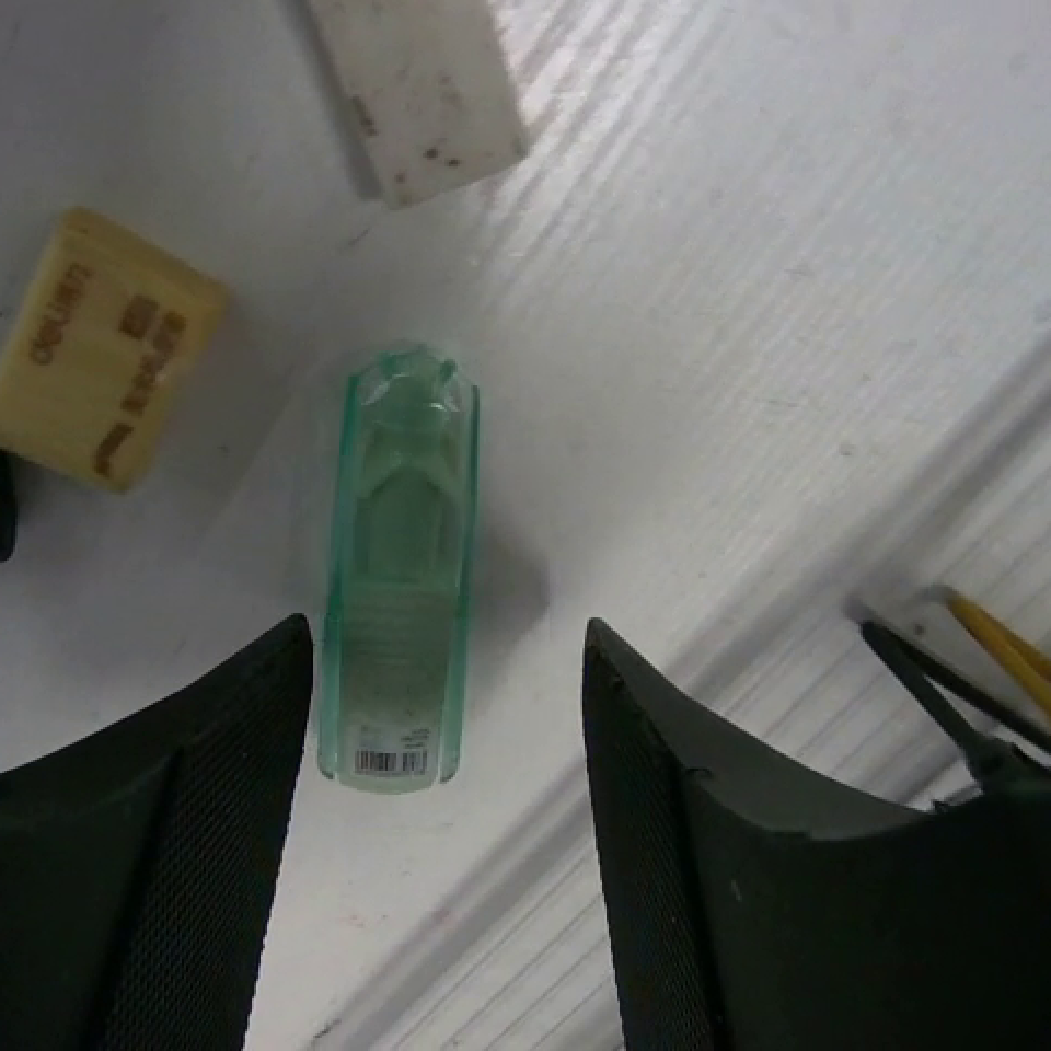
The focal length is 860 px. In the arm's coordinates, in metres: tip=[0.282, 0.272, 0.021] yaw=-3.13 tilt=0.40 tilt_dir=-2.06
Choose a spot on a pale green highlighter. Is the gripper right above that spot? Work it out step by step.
Pale green highlighter: at (403, 502)
Going straight down, the gripper lands at: (443, 634)
Offset right in the image ≈ -0.006 m
Offset up in the image ≈ 0.026 m
Image right, in the arm's axes = (cos(yaw), sin(yaw)) = (cos(-3.13), sin(-3.13)) = (-1.000, -0.012)
Image up, in the arm's axes = (-sin(yaw), cos(yaw)) = (0.012, -1.000)
Move = offset right * image right + offset up * image up = -0.006 * (-1.000, -0.012) + 0.026 * (0.012, -1.000) = (0.006, -0.026) m
Target = tip + move = (0.282, 0.272) + (0.006, -0.026) = (0.288, 0.246) m
Length of the move = sqrt(0.006^2 + (-0.026)^2) = 0.027 m
Lined up (within 0.02 m)? 0.027 >= 0.02, so no
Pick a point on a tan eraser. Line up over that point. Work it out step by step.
Tan eraser: at (117, 318)
Going straight down, the gripper lands at: (443, 634)
Offset right in the image ≈ -0.042 m
Offset up in the image ≈ 0.057 m
Image right, in the arm's axes = (cos(yaw), sin(yaw)) = (cos(-3.13), sin(-3.13)) = (-1.000, -0.012)
Image up, in the arm's axes = (-sin(yaw), cos(yaw)) = (0.012, -1.000)
Move = offset right * image right + offset up * image up = -0.042 * (-1.000, -0.012) + 0.057 * (0.012, -1.000) = (0.043, -0.056) m
Target = tip + move = (0.282, 0.272) + (0.043, -0.056) = (0.325, 0.216) m
Length of the move = sqrt(0.043^2 + (-0.056)^2) = 0.071 m
Lined up before the move (within 0.02 m)? 0.071 >= 0.02, so no
